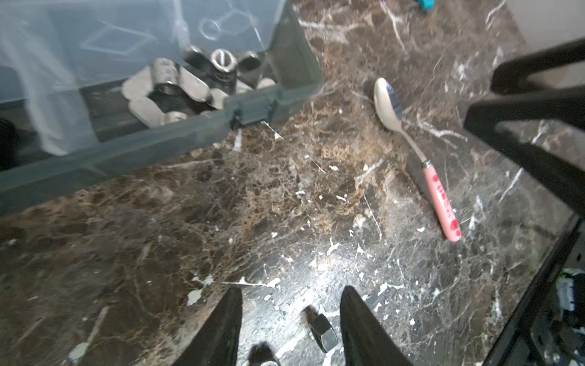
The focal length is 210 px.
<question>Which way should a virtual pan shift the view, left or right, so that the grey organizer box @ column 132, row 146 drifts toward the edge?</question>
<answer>right</answer>
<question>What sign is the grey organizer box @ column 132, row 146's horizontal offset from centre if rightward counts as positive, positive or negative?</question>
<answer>negative</answer>
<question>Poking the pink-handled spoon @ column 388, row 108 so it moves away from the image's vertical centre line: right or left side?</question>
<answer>left</answer>
